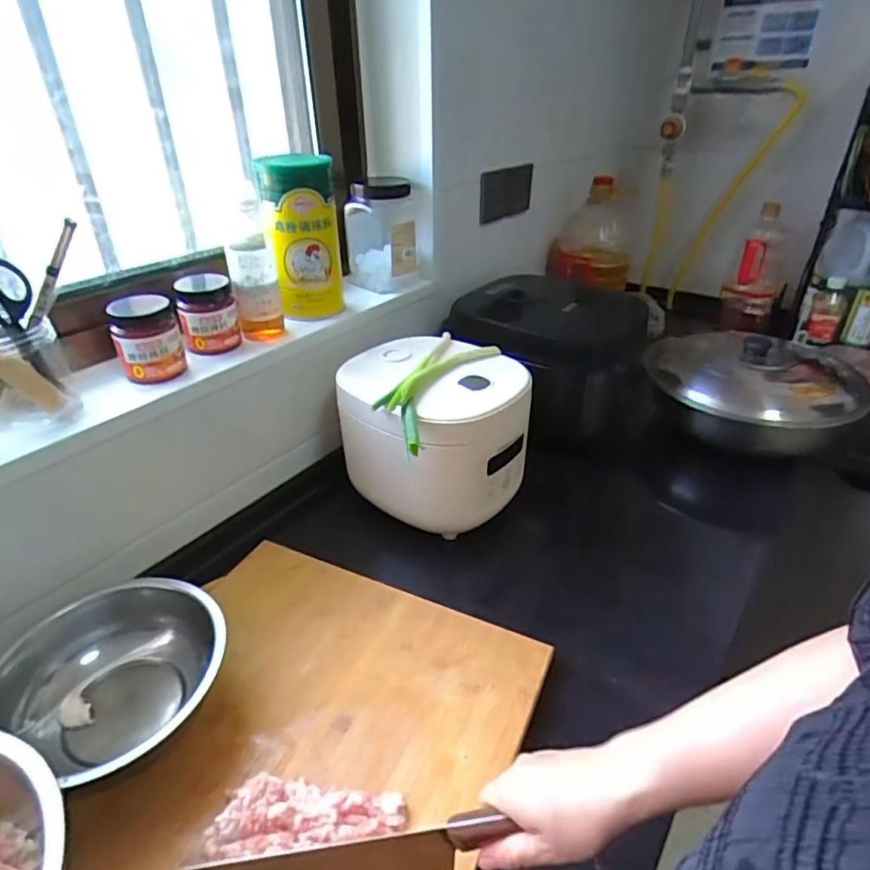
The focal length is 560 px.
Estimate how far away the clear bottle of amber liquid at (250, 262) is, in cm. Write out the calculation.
Opposite edges: (245, 185), (275, 338)
Actual span ~ 20.9 cm
Span in pixels = sqrt((275 - 245)**2 + (338 - 185)**2) = 156 px
Depth = focal length * actual span / span in pixels = 560 * 20.9 / 156 = 75.0 cm
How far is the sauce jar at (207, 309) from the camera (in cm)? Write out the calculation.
Opposite edges: (197, 273), (216, 354)
Actual span ~ 10.6 cm
Span in pixels = sqrt((216 - 197)**2 + (354 - 273)**2) = 83 px
Depth = focal length * actual span / span in pixels = 560 * 10.6 / 83 = 71.5 cm
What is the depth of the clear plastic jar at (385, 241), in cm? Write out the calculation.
Opposite edges: (378, 177), (383, 293)
Actual span ~ 18.9 cm
Span in pixels = sqrt((383 - 378)**2 + (293 - 177)**2) = 116 px
Depth = focal length * actual span / span in pixels = 560 * 18.9 / 116 = 91.2 cm
